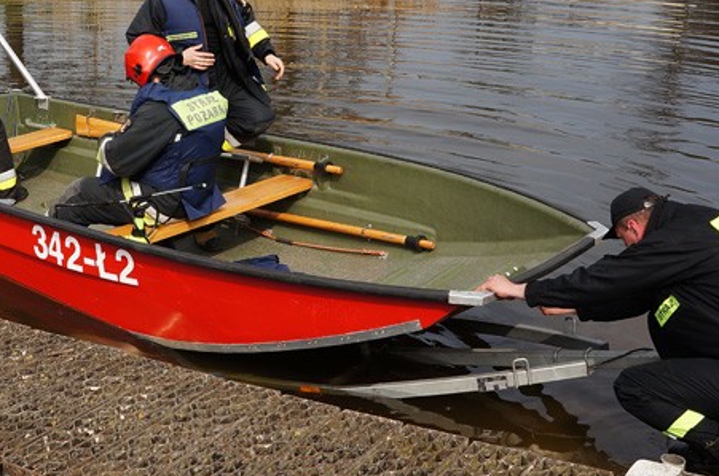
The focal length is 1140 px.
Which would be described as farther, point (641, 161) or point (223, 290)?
point (641, 161)

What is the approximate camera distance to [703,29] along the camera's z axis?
1645cm

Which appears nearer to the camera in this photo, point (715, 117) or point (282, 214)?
point (282, 214)

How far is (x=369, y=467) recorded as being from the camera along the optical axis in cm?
425

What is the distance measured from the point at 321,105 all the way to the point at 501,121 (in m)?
1.85

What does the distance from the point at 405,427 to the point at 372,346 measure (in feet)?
6.43

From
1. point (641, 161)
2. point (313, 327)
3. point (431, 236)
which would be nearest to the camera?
point (313, 327)

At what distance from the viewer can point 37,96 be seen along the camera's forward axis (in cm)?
908

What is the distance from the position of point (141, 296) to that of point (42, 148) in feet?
10.00

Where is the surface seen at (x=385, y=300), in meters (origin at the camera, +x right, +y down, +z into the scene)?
(0.12, 0.29, 5.41)

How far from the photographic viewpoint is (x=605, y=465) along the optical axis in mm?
5506

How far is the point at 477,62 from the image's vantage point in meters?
14.0

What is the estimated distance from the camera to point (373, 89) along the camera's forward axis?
41.1 ft

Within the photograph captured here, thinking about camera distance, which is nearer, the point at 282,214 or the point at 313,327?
the point at 313,327

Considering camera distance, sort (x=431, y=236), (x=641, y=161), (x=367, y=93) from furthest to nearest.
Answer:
1. (x=367, y=93)
2. (x=641, y=161)
3. (x=431, y=236)

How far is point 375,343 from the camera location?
21.3 ft

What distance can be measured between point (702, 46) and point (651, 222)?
11.1 metres

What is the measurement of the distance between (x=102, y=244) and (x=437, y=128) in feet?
17.6

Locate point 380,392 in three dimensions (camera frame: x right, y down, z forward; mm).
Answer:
(105, 794, 5875)

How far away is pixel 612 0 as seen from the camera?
62.7 feet

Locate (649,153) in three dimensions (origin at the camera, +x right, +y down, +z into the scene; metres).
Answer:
(2.54, -0.74, 10.25)

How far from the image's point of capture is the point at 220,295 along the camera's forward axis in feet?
19.6

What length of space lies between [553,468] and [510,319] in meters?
2.98
